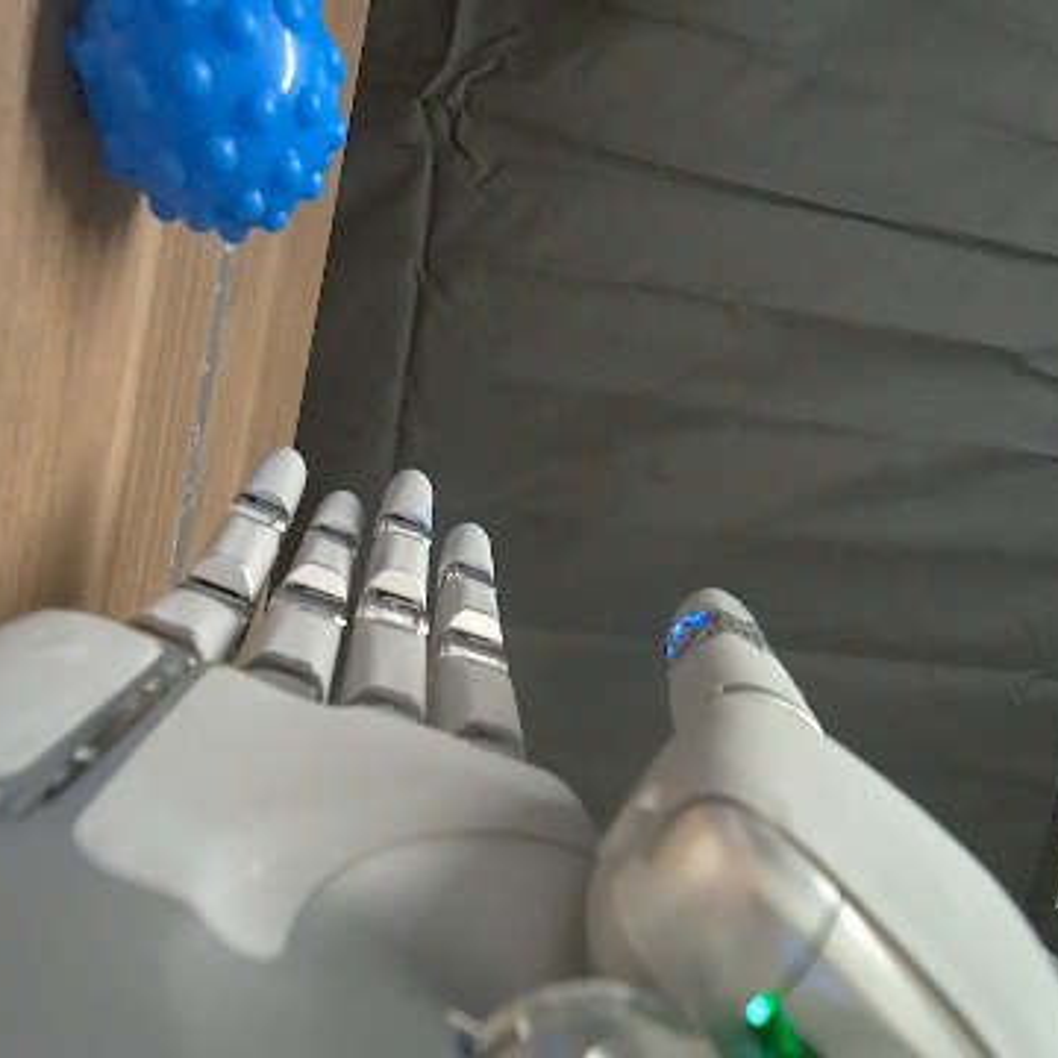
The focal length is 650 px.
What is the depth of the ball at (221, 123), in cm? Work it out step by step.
Actual span ≈ 5.6 cm
Edges: (95, 123), (345, 123)
Apparent span = 345 - 95 = 250 px
Depth = focal length * actual span / apparent span = 650 * 5.6 / 250 = 14.6 cm
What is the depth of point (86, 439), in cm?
19.3
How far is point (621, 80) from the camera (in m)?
0.543
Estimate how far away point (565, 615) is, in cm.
60.4
